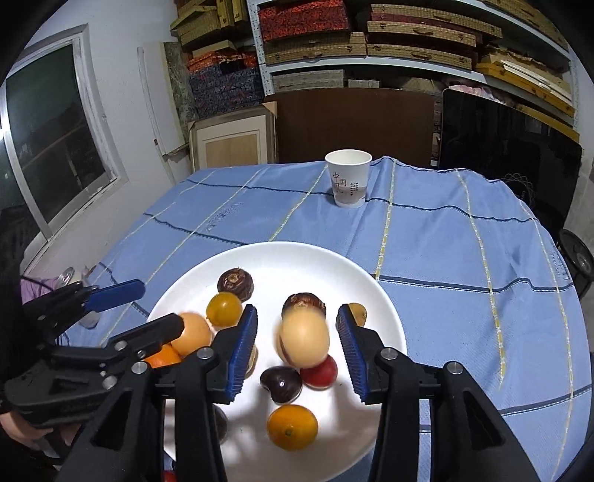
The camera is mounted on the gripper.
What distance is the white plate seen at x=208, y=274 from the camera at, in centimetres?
Roughly 25.7 cm.
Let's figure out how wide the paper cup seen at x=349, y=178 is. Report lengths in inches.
2.3 in
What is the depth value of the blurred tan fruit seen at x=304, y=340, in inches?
It's 5.7 in away.
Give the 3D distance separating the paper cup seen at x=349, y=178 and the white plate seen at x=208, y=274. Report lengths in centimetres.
About 23.9 cm.
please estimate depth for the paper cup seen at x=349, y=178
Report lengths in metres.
About 0.324 m from the camera.
